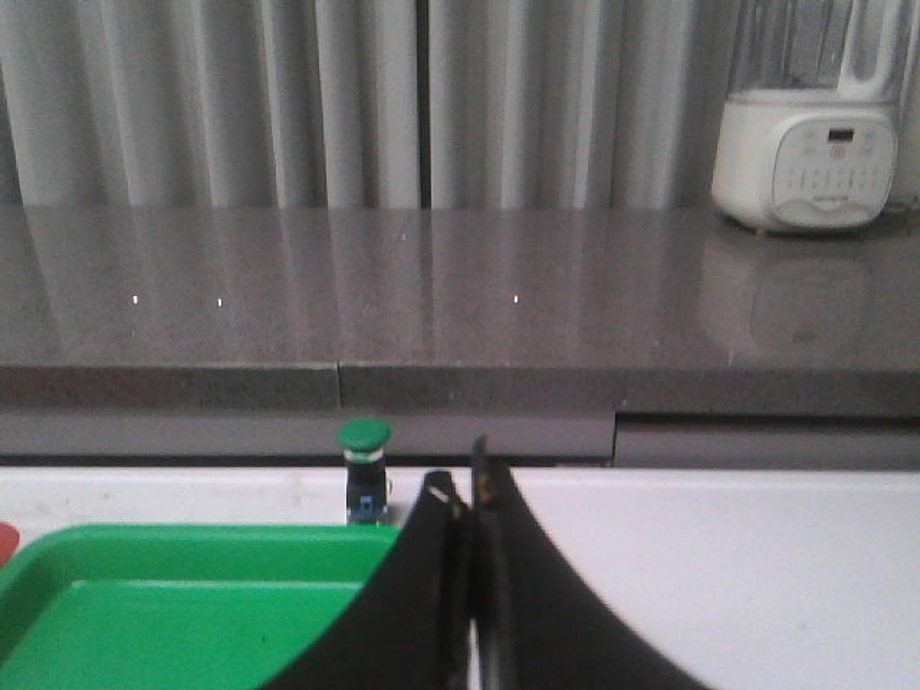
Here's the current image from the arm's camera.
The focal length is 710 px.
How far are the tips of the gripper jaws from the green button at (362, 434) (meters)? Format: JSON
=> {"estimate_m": 0.396}
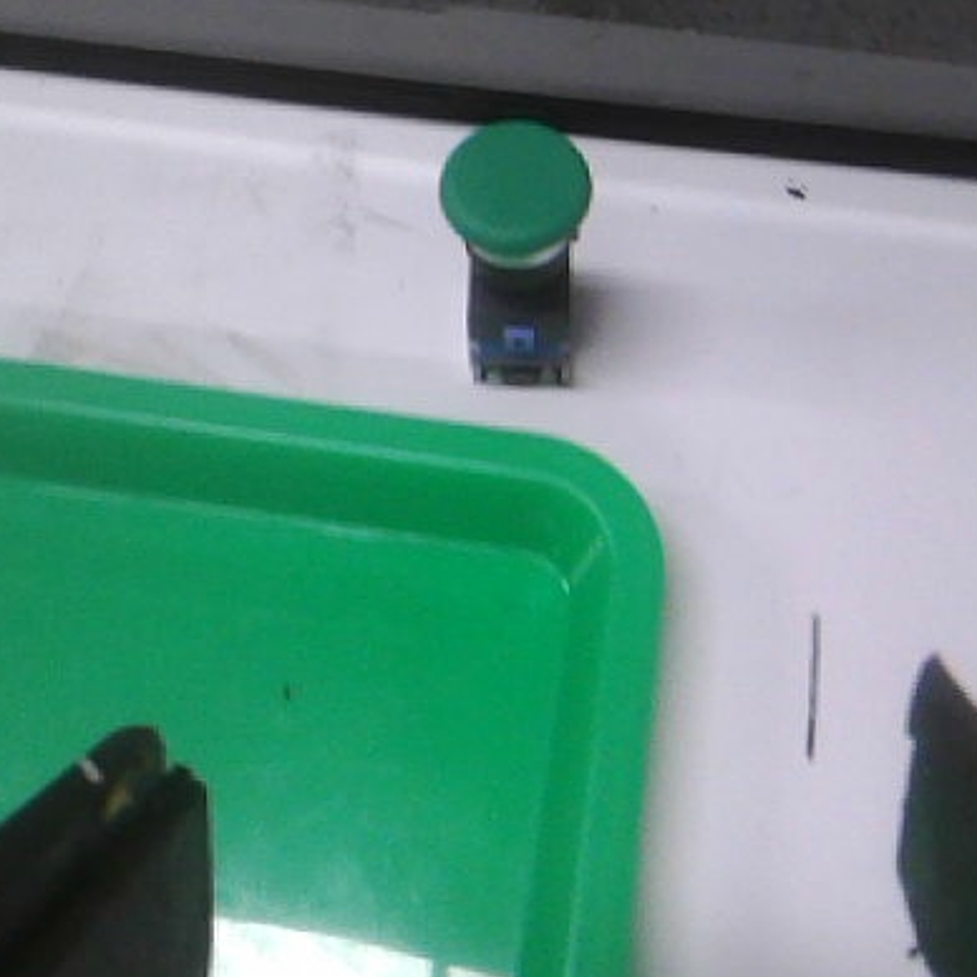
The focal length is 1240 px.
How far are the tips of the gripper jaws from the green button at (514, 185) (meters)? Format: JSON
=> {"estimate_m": 0.215}
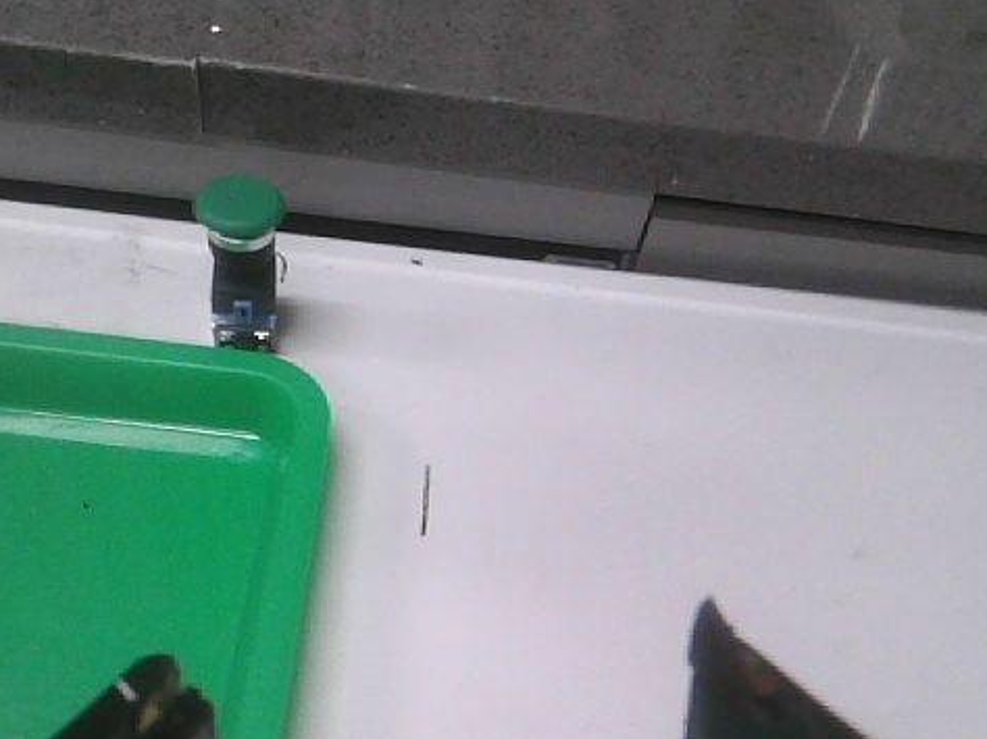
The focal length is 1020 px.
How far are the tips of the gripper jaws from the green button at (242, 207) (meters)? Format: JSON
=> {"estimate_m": 0.356}
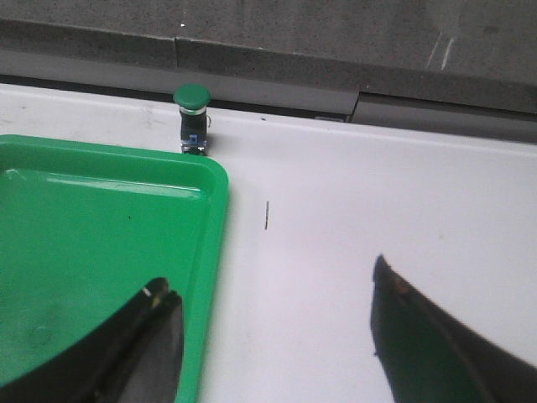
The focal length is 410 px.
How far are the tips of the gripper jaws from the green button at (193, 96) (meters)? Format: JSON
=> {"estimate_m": 0.355}
